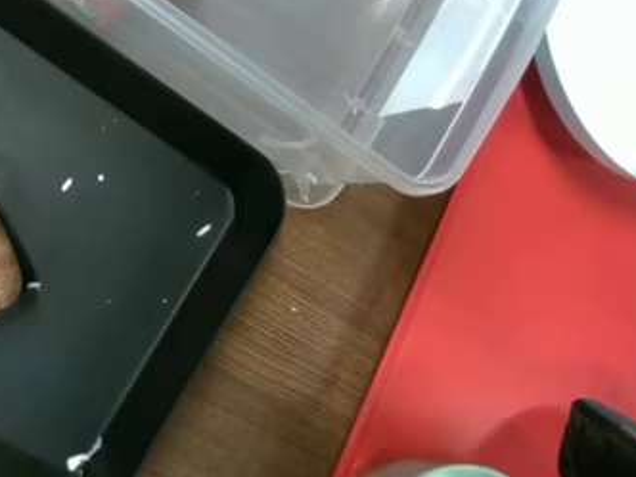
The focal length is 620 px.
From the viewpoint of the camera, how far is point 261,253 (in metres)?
0.266

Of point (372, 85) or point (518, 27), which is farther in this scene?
point (372, 85)

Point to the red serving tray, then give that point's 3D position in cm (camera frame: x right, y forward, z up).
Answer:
[571, 307], at (15.2, 39.0, -4.1)

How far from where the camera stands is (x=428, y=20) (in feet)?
1.052

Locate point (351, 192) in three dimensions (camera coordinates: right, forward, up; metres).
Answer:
(0.017, 0.329, 0.024)

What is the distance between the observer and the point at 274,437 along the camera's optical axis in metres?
0.310

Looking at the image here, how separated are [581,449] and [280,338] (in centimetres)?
22.5

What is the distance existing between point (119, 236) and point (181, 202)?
33 mm

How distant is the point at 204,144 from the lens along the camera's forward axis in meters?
0.274

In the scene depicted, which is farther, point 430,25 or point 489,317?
point 489,317

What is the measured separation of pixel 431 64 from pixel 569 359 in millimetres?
208

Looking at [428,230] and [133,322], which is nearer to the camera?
[133,322]

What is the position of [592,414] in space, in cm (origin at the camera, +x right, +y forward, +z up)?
(3.8, 9.1, -2.5)

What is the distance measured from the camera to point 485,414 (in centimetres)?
36.2

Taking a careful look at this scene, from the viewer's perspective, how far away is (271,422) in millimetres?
309

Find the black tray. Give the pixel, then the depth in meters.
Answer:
[131, 211], 0.278 meters

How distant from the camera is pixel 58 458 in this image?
265 millimetres

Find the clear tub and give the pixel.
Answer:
[420,58]

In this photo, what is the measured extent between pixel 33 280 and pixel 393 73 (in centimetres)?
19.8

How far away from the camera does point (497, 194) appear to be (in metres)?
0.367
